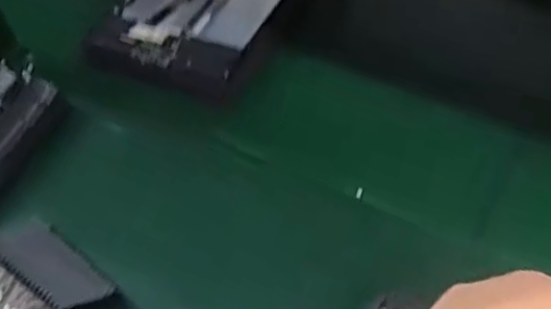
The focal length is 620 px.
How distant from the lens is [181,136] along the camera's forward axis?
0.519m

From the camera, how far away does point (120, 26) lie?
55.8 cm

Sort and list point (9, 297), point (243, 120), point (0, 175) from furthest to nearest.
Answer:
point (243, 120) → point (0, 175) → point (9, 297)

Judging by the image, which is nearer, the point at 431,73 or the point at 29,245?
the point at 29,245

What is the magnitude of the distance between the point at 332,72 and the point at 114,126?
0.200 m

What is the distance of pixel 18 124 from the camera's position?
0.496m

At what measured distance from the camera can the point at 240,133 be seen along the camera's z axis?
52.8 centimetres

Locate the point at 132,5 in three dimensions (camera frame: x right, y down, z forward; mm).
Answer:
(-129, -135, 574)

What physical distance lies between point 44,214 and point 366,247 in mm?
231

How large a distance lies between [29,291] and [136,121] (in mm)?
161

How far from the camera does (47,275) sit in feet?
1.375

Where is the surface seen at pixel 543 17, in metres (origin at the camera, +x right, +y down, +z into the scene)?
(0.404, -0.208, 0.914)

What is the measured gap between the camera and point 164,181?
0.496 meters

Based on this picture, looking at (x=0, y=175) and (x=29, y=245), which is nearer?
(x=29, y=245)

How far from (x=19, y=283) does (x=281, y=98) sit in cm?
24.8

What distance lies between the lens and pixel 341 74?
57.8cm

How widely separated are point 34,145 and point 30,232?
8.8 cm

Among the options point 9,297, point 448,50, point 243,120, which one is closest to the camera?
point 9,297

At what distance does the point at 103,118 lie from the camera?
20.41 inches

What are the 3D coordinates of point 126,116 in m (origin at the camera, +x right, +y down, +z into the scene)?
(-0.122, -0.032, 0.522)

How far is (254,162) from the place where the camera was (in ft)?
1.713

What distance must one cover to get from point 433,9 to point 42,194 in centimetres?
63.3

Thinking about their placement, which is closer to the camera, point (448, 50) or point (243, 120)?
point (243, 120)
